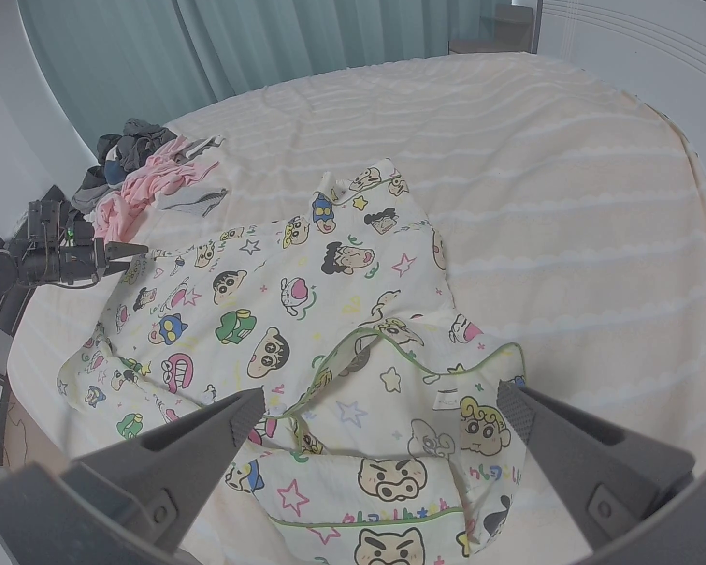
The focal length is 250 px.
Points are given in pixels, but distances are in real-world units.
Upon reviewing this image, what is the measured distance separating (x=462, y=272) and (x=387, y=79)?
78.0 cm

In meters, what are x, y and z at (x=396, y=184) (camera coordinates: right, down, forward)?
(0.065, -0.147, 0.353)

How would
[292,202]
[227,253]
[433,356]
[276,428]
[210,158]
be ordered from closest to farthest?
[433,356] < [276,428] < [227,253] < [292,202] < [210,158]

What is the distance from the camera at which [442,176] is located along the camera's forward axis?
1.113 feet

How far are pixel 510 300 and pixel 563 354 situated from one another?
2.93 inches

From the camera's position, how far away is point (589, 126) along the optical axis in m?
0.239

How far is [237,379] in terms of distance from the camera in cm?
24.3

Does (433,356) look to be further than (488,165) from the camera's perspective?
No

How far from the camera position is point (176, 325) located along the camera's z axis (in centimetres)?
30.0

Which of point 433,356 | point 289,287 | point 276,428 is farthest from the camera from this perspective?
point 289,287

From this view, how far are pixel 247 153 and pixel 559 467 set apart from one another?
0.679m

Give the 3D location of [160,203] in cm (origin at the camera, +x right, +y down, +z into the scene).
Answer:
(-46.6, -18.0, 50.3)

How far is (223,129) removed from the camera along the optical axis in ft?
2.334

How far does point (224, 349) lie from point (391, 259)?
21.6cm

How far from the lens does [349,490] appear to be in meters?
0.155

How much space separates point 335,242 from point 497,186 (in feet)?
0.765

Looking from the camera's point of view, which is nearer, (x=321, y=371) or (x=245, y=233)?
(x=321, y=371)

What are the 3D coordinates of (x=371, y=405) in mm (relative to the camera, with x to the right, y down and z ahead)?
(15, 109, 210)

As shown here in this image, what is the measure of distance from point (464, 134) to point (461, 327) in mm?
371

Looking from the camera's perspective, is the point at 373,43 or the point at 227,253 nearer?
the point at 227,253

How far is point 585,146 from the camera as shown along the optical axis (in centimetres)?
24.0

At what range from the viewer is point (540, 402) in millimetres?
65

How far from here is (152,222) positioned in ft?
1.554
